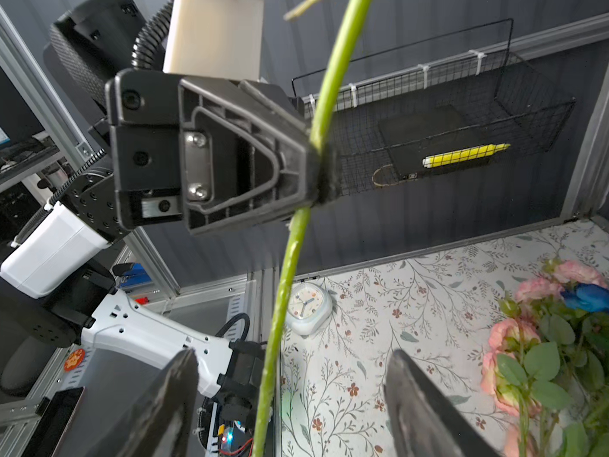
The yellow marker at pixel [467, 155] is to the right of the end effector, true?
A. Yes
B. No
A

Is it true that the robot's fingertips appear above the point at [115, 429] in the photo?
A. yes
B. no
A

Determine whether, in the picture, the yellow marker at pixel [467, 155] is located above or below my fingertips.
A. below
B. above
B

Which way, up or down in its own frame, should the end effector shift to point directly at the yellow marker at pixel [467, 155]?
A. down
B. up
A

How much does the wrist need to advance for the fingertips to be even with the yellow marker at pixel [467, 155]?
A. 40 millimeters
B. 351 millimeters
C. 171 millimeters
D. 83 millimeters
B

